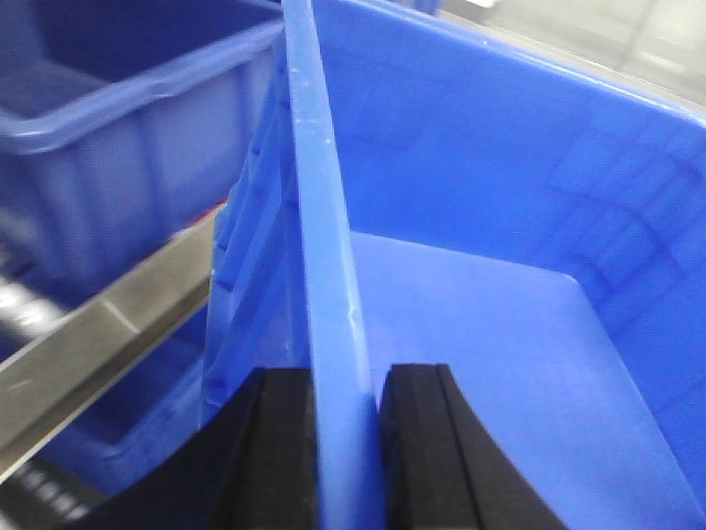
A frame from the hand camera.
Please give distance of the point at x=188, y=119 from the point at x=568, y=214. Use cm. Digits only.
32.0

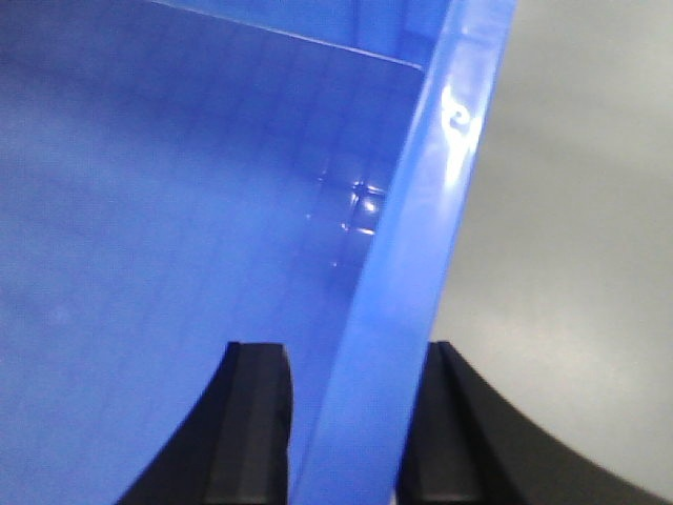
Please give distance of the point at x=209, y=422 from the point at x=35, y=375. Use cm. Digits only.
21.6

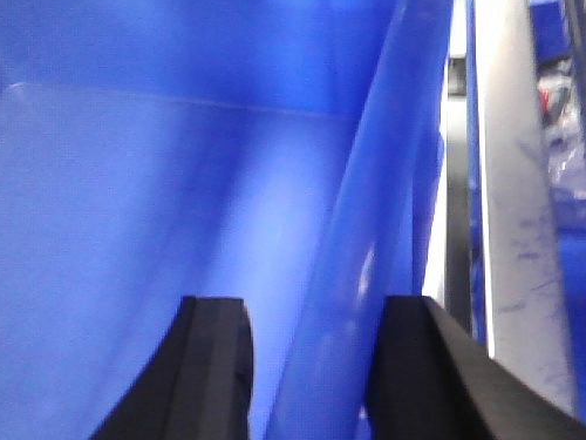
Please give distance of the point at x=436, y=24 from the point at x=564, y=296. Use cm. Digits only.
15.7

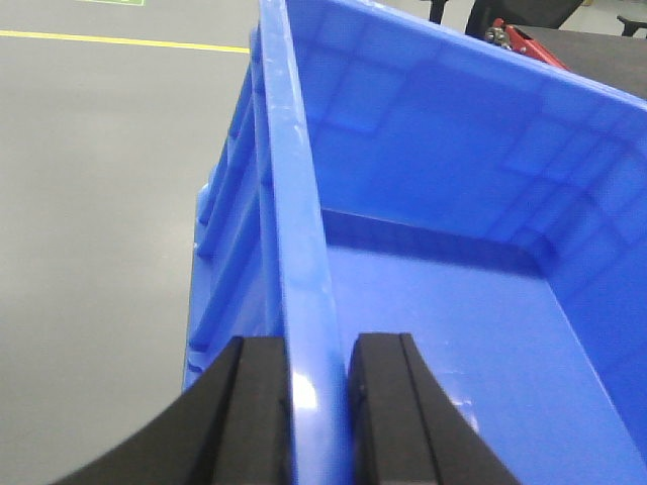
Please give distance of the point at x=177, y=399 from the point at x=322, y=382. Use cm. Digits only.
3.5

